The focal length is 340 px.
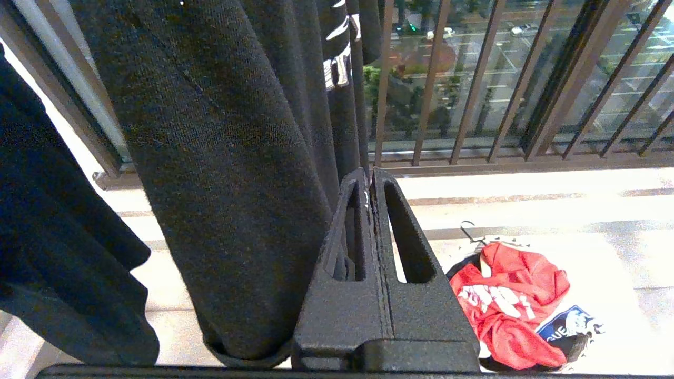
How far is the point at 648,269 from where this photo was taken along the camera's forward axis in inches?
47.15

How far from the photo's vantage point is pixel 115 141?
1.147 metres

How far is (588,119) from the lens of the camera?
3.364 ft

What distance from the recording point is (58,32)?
0.890 m

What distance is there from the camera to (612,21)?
0.825 m

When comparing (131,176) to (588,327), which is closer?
(588,327)

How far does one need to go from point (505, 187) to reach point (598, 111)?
331 mm

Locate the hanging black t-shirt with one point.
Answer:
(227, 157)

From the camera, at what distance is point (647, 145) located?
110.7 cm

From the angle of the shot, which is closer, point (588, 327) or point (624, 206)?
point (588, 327)

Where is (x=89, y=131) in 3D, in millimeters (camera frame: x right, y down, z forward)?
(-774, -182, 1065)

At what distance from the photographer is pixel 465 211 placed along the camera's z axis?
1.216m

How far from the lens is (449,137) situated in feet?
3.624

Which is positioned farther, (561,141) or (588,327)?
(561,141)

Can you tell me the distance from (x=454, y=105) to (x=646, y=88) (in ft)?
1.769

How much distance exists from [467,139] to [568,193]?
370 mm

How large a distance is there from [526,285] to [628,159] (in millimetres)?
705

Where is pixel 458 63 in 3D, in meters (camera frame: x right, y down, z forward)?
(0.317, -0.333, 0.909)
